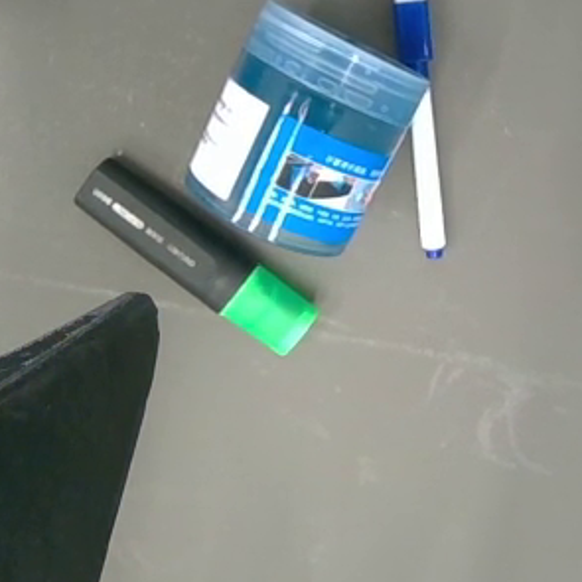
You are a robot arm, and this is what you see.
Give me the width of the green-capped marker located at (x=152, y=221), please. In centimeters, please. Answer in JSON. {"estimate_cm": 2.5}
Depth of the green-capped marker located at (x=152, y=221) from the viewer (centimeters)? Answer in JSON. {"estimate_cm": 30.5}
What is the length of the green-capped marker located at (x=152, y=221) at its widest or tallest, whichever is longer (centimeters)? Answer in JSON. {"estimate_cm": 10.6}
